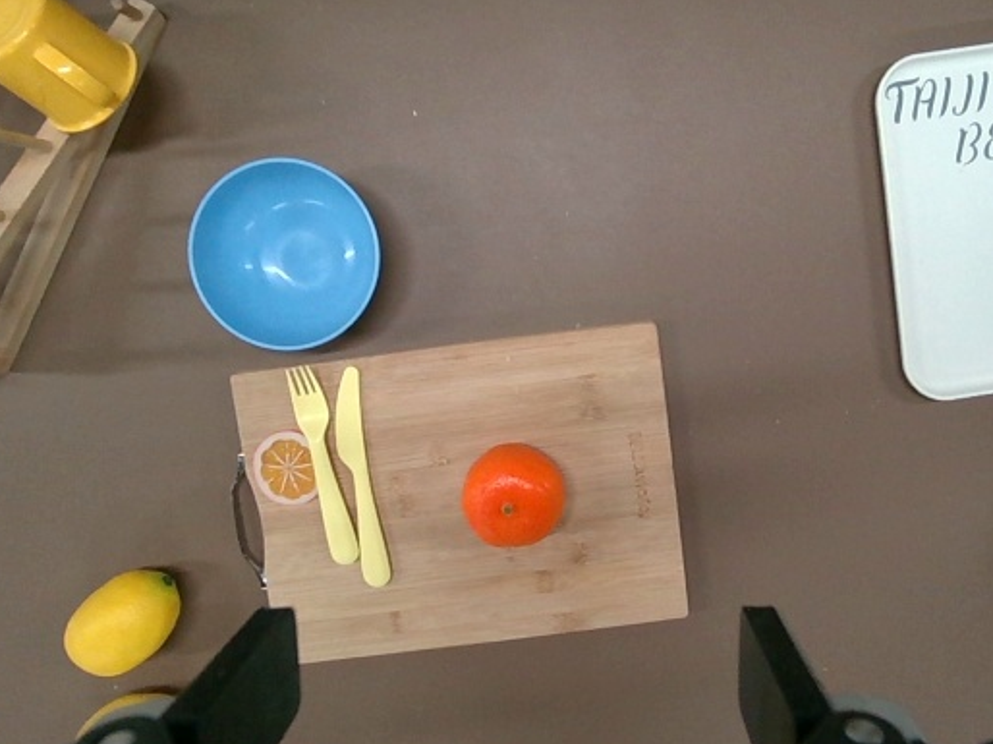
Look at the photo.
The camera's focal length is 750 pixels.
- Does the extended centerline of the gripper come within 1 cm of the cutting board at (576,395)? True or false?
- false
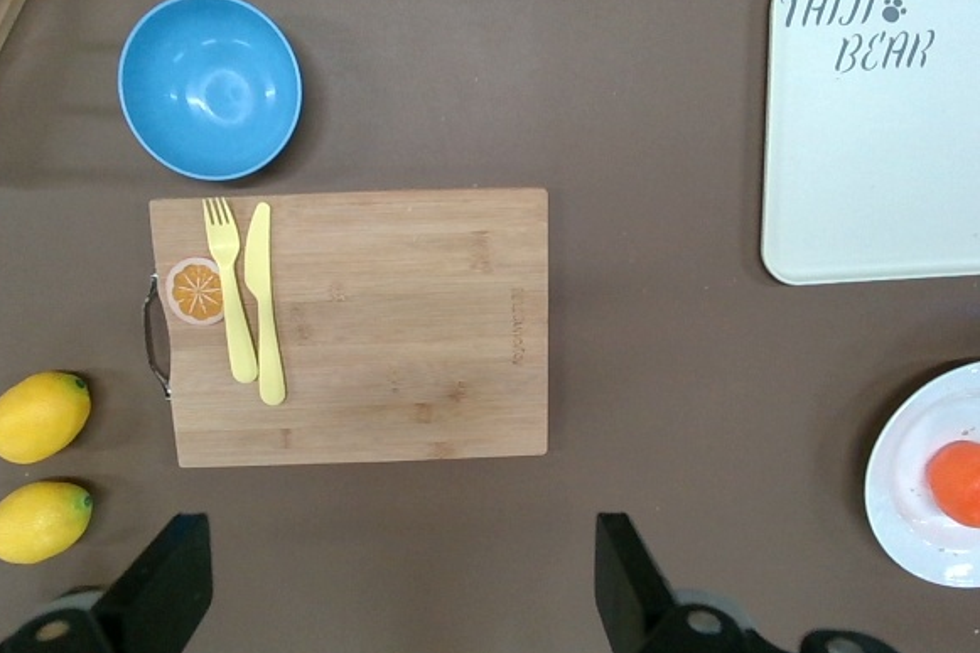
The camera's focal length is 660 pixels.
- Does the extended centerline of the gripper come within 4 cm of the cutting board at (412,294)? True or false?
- true
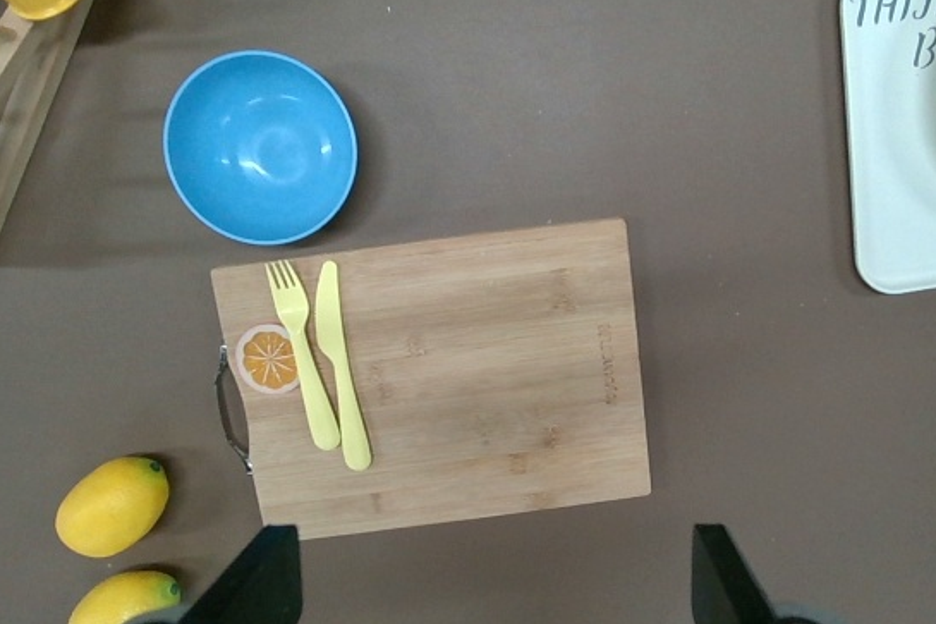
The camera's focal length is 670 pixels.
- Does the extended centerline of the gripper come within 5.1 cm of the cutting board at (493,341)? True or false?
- true
